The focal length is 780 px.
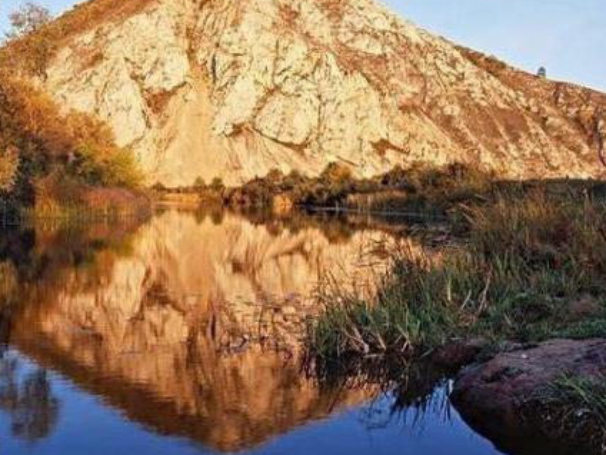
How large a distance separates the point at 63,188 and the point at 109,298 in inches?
1290

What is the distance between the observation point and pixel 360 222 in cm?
5325

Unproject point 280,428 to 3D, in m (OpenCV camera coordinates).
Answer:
(-0.24, 2.17, 8.42)

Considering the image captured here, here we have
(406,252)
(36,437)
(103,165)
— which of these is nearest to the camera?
(36,437)

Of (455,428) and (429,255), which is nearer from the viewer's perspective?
(455,428)

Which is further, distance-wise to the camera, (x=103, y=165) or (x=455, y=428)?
(x=103, y=165)

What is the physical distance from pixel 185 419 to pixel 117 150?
57833 mm

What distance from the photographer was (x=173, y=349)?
39.1ft

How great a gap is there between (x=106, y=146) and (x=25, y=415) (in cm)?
5442

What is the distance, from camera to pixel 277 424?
8.53m

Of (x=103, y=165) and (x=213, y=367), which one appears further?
(x=103, y=165)

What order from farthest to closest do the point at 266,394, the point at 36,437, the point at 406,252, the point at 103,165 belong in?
the point at 103,165
the point at 406,252
the point at 266,394
the point at 36,437

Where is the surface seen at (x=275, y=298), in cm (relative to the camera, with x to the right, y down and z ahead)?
(-62, 155, 1713)

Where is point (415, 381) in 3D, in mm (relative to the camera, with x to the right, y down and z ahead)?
(1457, 2006, 10324)

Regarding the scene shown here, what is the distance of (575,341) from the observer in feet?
31.7

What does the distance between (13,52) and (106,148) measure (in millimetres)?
25361

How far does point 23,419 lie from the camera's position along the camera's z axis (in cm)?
827

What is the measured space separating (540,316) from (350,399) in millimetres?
3874

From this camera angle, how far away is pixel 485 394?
8.86 meters

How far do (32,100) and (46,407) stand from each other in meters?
39.4

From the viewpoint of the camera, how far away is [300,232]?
42228 mm

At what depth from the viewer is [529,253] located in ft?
48.5

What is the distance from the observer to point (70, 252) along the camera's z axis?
88.5ft
